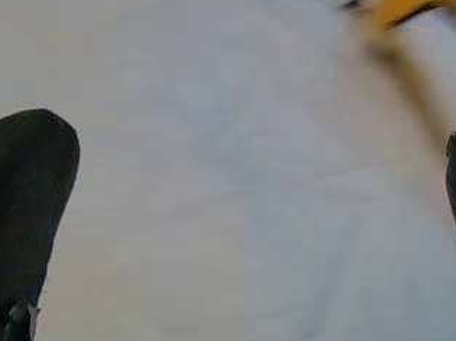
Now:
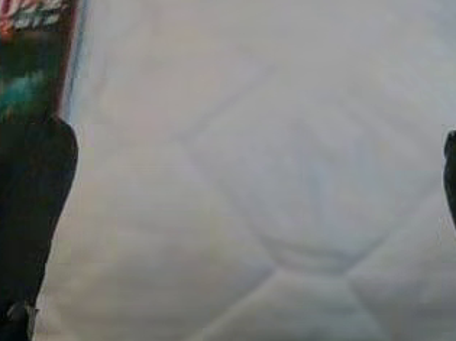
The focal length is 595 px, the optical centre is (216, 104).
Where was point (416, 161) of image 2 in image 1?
out of view
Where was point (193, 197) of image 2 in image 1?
out of view
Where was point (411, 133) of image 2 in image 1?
[185, 327]
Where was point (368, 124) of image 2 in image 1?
[129, 333]
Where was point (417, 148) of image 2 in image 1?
out of view
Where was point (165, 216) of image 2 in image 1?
out of view
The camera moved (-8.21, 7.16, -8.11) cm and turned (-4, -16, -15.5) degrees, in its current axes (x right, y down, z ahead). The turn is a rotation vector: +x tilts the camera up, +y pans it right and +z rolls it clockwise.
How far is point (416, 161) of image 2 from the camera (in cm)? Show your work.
In image 1: out of view, so can't triangulate
Estimated depth ≈ 35.7 cm
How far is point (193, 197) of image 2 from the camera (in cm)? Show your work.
In image 1: out of view, so can't triangulate
Estimated depth ≈ 35.0 cm
